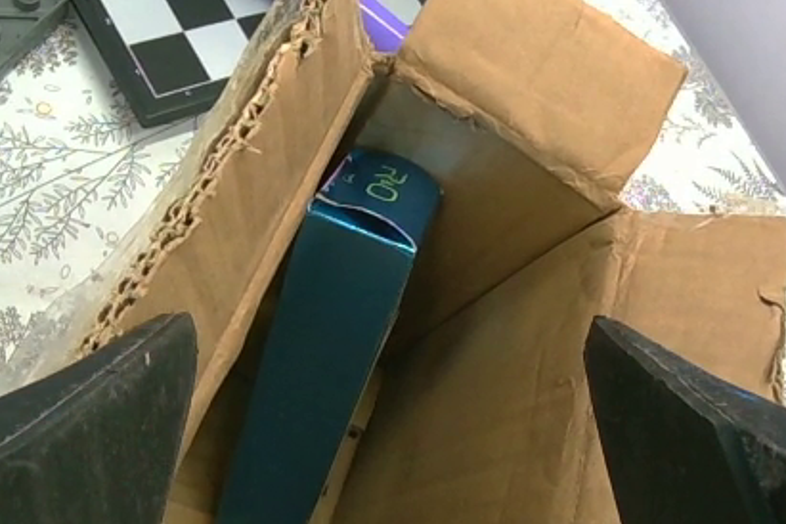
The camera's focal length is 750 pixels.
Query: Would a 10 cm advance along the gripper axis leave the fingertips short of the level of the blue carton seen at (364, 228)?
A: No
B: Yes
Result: A
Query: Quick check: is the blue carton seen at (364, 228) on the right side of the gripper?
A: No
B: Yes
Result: A
